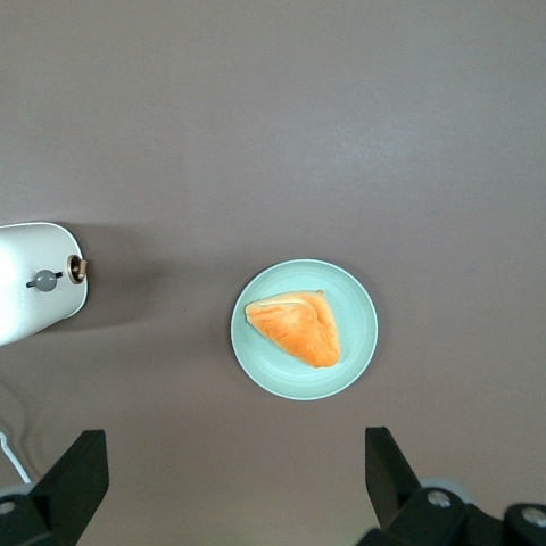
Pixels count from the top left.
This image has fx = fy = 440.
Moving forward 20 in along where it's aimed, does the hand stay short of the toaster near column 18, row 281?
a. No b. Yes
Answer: a
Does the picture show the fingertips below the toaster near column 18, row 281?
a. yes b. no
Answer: a
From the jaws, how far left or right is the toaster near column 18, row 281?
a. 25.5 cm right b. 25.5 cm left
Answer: b
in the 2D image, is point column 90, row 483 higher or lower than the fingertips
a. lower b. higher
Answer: a
